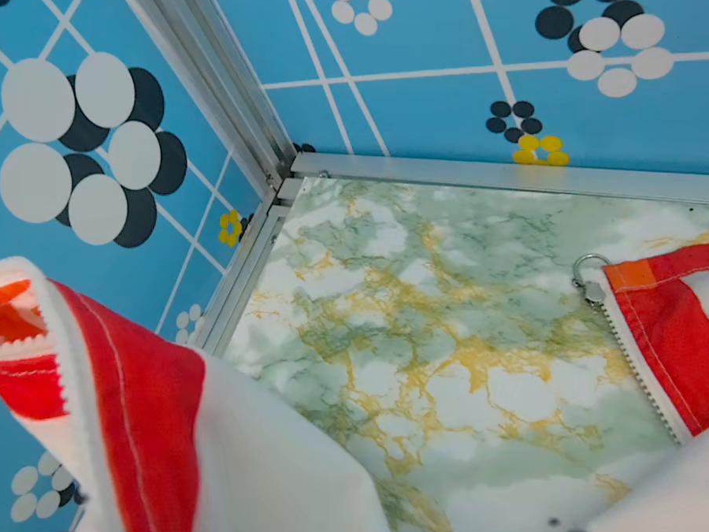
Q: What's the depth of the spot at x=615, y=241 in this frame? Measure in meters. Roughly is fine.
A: Roughly 0.33m from the viewpoint.
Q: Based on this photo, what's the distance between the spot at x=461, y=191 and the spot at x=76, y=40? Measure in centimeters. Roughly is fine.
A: Estimated: 28cm.
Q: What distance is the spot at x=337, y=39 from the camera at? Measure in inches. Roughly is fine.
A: The spot at x=337, y=39 sits about 15in away.
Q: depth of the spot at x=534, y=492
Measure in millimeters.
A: The depth is 281mm.
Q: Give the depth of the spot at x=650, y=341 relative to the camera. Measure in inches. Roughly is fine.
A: Roughly 11in from the viewpoint.
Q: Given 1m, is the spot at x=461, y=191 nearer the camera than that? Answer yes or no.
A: yes
